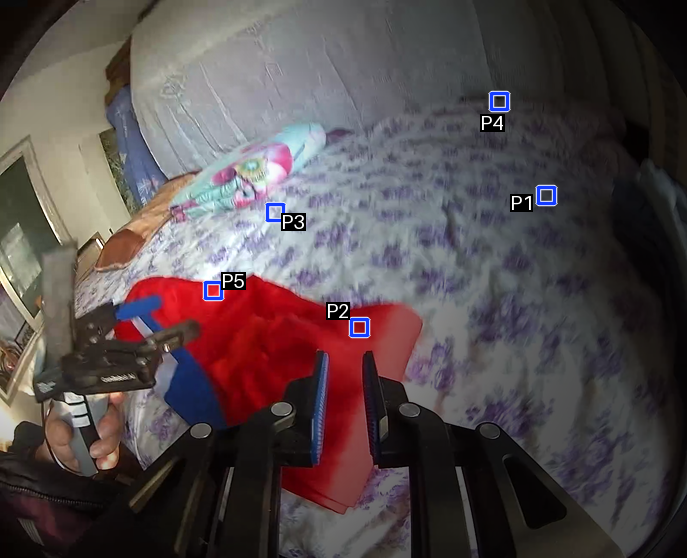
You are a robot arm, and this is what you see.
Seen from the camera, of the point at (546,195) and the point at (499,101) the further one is the point at (499,101).
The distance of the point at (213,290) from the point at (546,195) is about 562 millimetres.
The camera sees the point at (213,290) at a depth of 339 millimetres.
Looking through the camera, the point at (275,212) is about 535 millimetres away.
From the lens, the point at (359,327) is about 184 millimetres away.
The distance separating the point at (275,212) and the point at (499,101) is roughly 688 millimetres.
